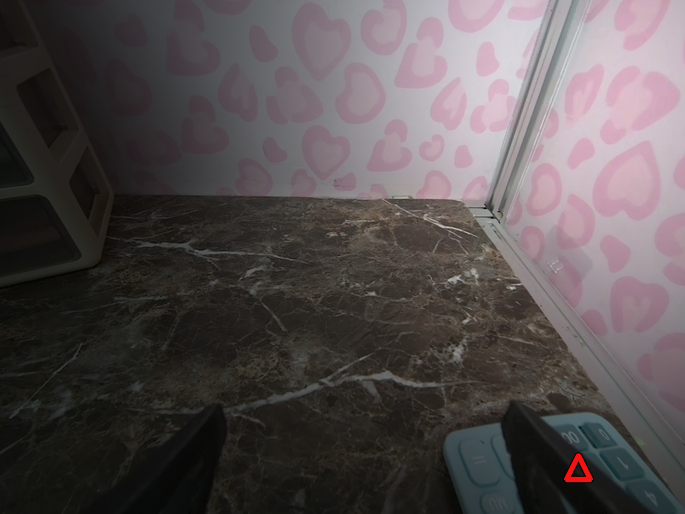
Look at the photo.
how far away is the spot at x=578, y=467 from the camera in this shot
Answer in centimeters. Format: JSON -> {"value_cm": 6.7}
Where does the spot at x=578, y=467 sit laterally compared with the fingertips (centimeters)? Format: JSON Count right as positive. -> {"right_cm": 5.0}
